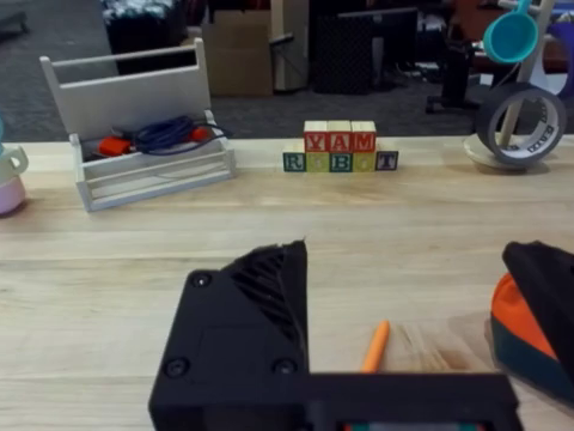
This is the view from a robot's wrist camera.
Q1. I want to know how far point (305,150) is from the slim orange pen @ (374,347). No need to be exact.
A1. I get 29cm.

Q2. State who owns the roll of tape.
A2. I can't tell from the photo who owns the roll of tape.

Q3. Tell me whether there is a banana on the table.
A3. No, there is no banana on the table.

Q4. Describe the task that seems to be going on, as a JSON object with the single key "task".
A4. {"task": "a gripper is held over a tabletop, possibly to pick up the slim orange object"}

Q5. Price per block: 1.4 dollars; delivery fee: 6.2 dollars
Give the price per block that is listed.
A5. The listed price per block is 1.4 dollars.

